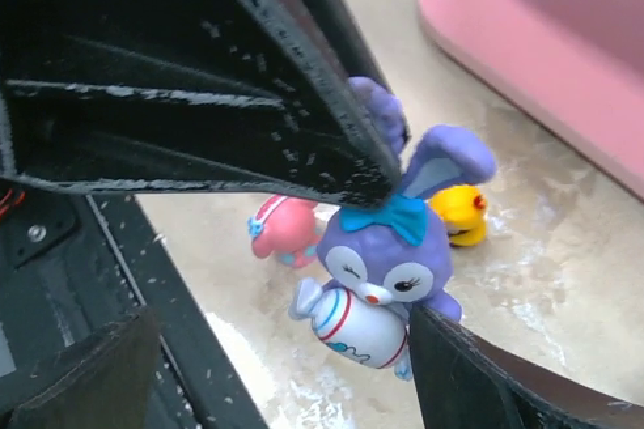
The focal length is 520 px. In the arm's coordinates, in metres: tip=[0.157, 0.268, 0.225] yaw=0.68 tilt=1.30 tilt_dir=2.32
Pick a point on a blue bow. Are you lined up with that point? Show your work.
Blue bow: at (402, 213)
Going straight down, the gripper lands at: (363, 406)
Error right in the picture: about 0.036 m
Error up in the picture: about 0.013 m
Picture right, in the arm's axes = (cos(yaw), sin(yaw)) = (cos(0.68), sin(0.68)) = (0.778, 0.629)
Picture up, in the arm's axes = (-sin(yaw), cos(yaw)) = (-0.629, 0.778)
Move = error right * picture right + error up * picture up = 0.036 * (0.778, 0.629) + 0.013 * (-0.629, 0.778) = (0.020, 0.033) m
New position = tip + move = (0.157, 0.268) + (0.020, 0.033) = (0.177, 0.301) m
Distance to move = sqrt(0.020^2 + 0.033^2) = 0.039 m
Lined up (within 0.02 m)? 0.039 >= 0.02, so no
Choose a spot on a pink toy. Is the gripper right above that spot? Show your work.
Pink toy: at (283, 229)
Going straight down, the gripper lands at: (363, 406)
Error right in the picture: about -0.041 m
Error up in the picture: about 0.107 m
Picture right, in the arm's axes = (cos(yaw), sin(yaw)) = (cos(0.68), sin(0.68)) = (0.778, 0.629)
Picture up, in the arm's axes = (-sin(yaw), cos(yaw)) = (-0.629, 0.778)
Move = error right * picture right + error up * picture up = -0.041 * (0.778, 0.629) + 0.107 * (-0.629, 0.778) = (-0.099, 0.057) m
New position = tip + move = (0.157, 0.268) + (-0.099, 0.057) = (0.058, 0.325) m
Distance to move = sqrt((-0.099)^2 + 0.057^2) = 0.114 m
Lined up (within 0.02 m)? 0.114 >= 0.02, so no
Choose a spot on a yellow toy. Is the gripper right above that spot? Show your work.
Yellow toy: at (461, 205)
Going straight down, the gripper lands at: (363, 406)
Error right in the picture: about 0.072 m
Error up in the picture: about 0.108 m
Picture right, in the arm's axes = (cos(yaw), sin(yaw)) = (cos(0.68), sin(0.68)) = (0.778, 0.629)
Picture up, in the arm's axes = (-sin(yaw), cos(yaw)) = (-0.629, 0.778)
Move = error right * picture right + error up * picture up = 0.072 * (0.778, 0.629) + 0.108 * (-0.629, 0.778) = (-0.012, 0.129) m
New position = tip + move = (0.157, 0.268) + (-0.012, 0.129) = (0.145, 0.397) m
Distance to move = sqrt((-0.012)^2 + 0.129^2) = 0.130 m
Lined up (within 0.02 m)? 0.130 >= 0.02, so no
